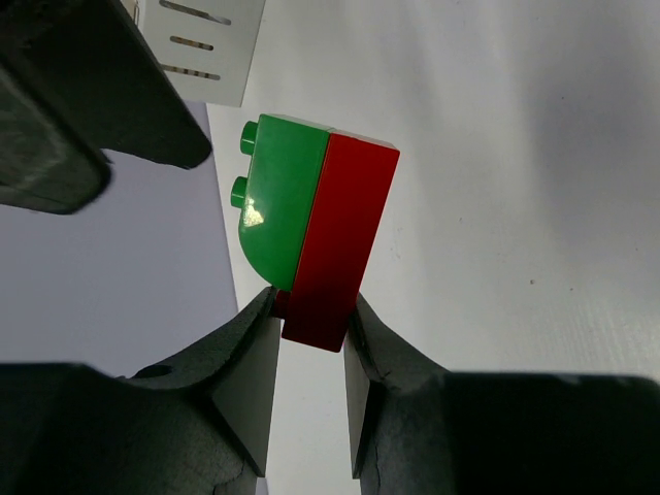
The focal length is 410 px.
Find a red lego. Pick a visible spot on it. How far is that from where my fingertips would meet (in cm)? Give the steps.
Where the fingertips would meet: at (312, 298), depth ≈ 14.9 cm
Red lego: at (358, 169), depth ≈ 10.8 cm
Forward = object depth - fingertip depth = 10.8 - 14.9 = -4.1 cm
Right of the fingertips ≈ 1.4 cm
Down from the fingertips ≈ -3.9 cm
Straight-line distance = √(forward² + right² + down²) = √((-4.1)² + 1.4² + (-3.9)²) = 5.8 cm
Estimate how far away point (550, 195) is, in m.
0.241
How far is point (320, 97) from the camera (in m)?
0.397
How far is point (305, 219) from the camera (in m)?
0.112
